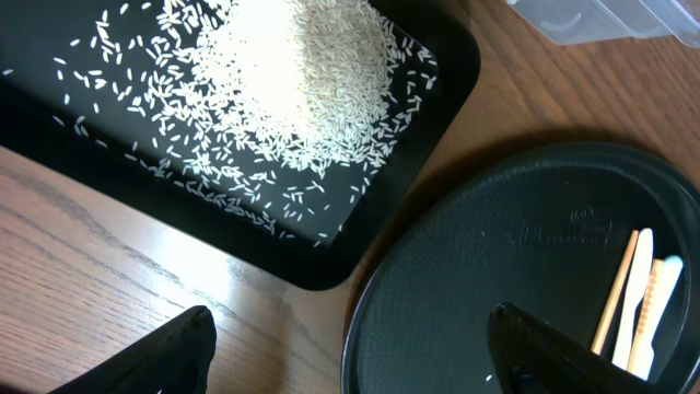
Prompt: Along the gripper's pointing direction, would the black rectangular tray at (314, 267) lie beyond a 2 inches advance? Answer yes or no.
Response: Yes

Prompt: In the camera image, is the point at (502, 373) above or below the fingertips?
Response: Below

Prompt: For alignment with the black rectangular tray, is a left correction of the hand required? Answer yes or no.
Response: Yes

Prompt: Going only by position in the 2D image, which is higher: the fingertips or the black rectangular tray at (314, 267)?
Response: The black rectangular tray at (314, 267)

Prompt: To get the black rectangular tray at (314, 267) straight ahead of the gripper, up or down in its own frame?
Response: Down

